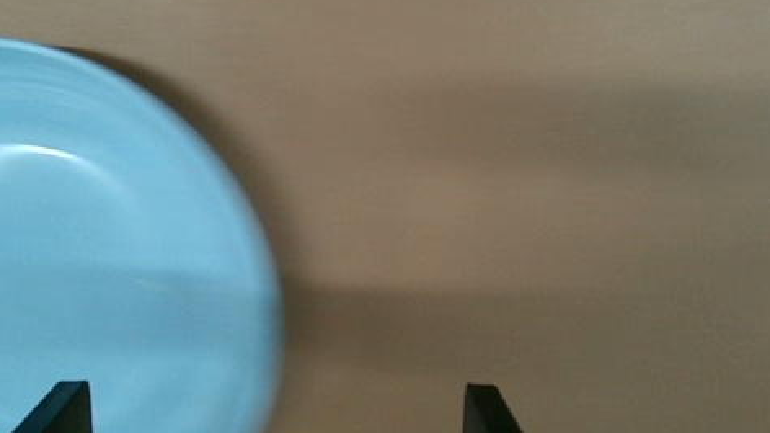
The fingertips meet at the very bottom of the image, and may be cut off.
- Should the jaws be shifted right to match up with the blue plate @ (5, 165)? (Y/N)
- N
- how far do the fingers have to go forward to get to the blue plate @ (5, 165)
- about 82 millimetres
